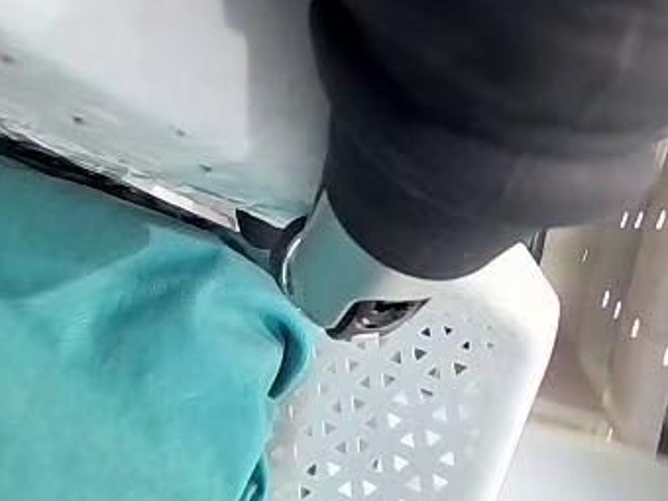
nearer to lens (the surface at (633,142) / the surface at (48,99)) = surface at (633,142)
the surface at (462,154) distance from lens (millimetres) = 64
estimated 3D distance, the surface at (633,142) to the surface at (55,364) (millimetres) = 109
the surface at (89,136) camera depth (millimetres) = 101
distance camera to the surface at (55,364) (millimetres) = 118
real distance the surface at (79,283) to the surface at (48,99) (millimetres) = 47
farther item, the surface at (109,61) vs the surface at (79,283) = surface at (79,283)
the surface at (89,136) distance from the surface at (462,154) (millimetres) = 68
